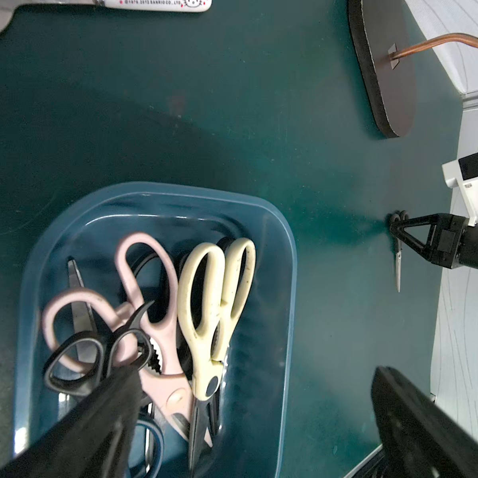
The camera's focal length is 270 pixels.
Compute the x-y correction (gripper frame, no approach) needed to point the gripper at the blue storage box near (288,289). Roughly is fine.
0.02 m to the right; 0.04 m down.
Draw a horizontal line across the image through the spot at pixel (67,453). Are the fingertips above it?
Yes.
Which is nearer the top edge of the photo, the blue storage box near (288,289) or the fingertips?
The blue storage box near (288,289).
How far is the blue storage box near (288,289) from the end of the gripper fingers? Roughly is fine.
0.11 m.
